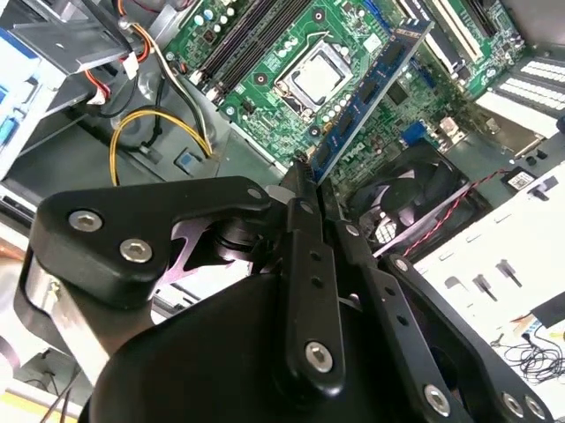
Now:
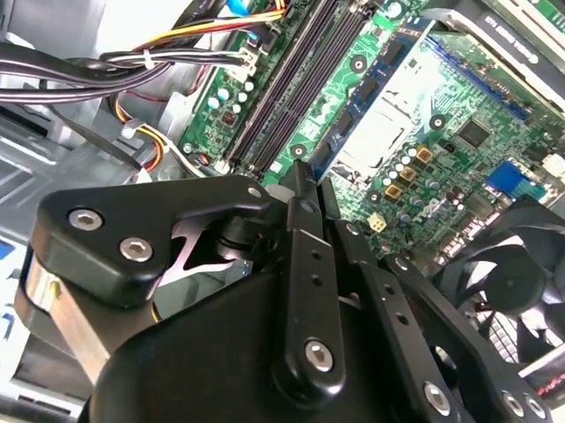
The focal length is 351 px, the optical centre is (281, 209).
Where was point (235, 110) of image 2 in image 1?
[215, 29]
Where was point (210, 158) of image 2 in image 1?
[187, 69]
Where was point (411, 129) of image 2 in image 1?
[350, 78]
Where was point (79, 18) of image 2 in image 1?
out of view
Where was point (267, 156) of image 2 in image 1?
[233, 77]
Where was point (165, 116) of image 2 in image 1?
[155, 24]
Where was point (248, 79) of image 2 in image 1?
[230, 5]
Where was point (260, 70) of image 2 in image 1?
[241, 2]
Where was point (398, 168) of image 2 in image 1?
[336, 109]
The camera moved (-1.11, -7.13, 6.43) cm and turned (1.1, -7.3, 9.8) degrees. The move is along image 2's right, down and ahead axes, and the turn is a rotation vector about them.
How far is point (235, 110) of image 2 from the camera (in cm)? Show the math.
Match in image 1: (215, 29)
Lens distortion: small
Corrected for the turn = (215, 29) rotated by (-1.1, 7.3, -9.8) degrees = (233, 51)
Shift in y = 51 - 110 = -59 px
Pixels from centre = 51 - 209 = -158 px
Depth = (focal length · move down - pixels from centre · move ahead) / shift = (351 · (-7.13) - (-158) · 6.43) / (-59) = (-2502.63 - (-1015.94)) / (-59) = -1486.69 / (-59) = 25.2 cm
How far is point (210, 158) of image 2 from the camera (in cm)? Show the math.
Match in image 1: (187, 69)
Lens distortion: small
Corrected for the turn = (187, 69) rotated by (-1.1, 7.3, -9.8) degrees = (213, 94)
Shift in y = 94 - 158 = -64 px
Pixels from centre = 94 - 209 = -115 px
Depth = (focal length · move down - pixels from centre · move ahead) / shift = (351 · (-7.13) - (-115) · 6.43) / (-64) = (-2502.63 - (-739.45)) / (-64) = -1763.18 / (-64) = 27.5 cm
